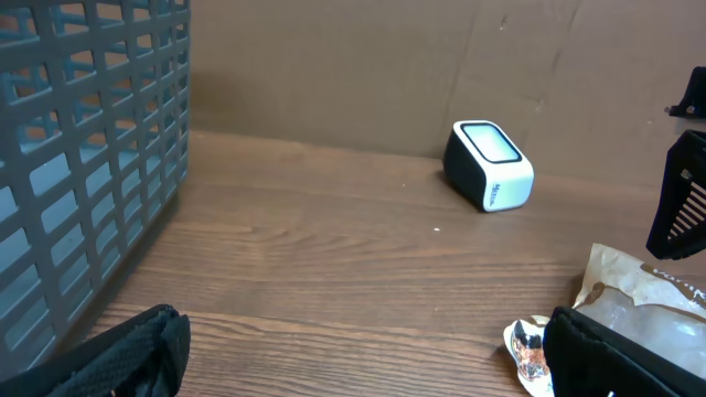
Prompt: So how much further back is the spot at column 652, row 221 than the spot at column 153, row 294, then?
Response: 237 millimetres

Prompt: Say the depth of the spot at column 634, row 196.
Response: 603 millimetres

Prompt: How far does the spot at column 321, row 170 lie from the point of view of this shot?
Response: 535 millimetres

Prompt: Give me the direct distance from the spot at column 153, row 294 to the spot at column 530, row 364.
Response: 307 millimetres

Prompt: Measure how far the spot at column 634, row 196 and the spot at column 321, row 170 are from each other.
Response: 531 millimetres

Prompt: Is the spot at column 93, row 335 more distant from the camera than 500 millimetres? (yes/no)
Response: No

